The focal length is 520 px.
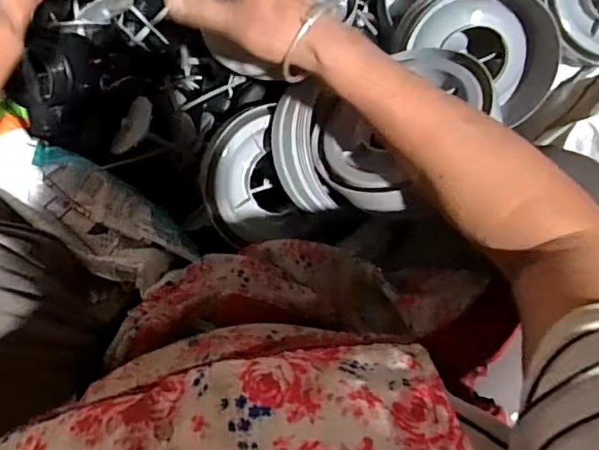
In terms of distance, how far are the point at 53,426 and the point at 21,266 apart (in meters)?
0.193

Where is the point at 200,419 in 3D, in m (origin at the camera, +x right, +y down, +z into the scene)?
(-0.048, 0.089, 0.262)

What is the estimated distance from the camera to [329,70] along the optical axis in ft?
1.119

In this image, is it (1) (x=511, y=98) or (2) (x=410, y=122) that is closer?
(2) (x=410, y=122)

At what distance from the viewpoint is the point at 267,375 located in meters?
0.275

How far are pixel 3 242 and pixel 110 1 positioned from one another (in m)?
0.278

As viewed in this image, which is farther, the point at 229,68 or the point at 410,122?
the point at 229,68

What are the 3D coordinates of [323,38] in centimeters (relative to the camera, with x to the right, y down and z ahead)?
(1.5, -12.6, 33.7)

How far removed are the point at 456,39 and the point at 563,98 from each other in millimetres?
142

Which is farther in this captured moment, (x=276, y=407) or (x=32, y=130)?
(x=32, y=130)

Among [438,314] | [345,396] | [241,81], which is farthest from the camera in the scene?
[241,81]

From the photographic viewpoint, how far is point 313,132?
0.502 metres

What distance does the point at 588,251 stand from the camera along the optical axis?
11.76 inches

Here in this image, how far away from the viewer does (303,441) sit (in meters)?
0.243

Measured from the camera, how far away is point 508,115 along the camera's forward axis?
57.5 centimetres

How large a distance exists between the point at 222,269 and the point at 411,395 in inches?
9.56

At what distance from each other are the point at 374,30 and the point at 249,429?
18.28 inches

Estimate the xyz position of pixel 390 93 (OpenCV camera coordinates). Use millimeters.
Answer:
(58, -87, 333)

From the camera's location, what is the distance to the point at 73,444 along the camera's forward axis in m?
0.257

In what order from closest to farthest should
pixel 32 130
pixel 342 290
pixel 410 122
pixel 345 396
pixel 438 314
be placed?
pixel 345 396 → pixel 410 122 → pixel 438 314 → pixel 342 290 → pixel 32 130

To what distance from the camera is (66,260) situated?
49.5cm

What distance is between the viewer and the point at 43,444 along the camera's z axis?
0.261 m

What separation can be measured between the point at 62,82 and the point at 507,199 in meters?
0.433
